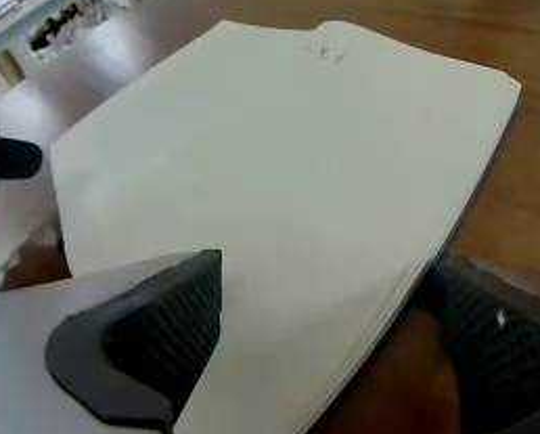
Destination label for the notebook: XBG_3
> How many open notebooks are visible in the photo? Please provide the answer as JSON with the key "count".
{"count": 1}
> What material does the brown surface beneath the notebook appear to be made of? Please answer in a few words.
It appears to be wood.
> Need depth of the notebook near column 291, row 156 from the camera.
about 147 millimetres
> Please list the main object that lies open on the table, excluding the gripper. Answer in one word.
Notebook
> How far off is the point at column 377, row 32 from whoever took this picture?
about 190 millimetres
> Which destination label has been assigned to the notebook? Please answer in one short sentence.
The notebook's assigned destination label is XBG_3.
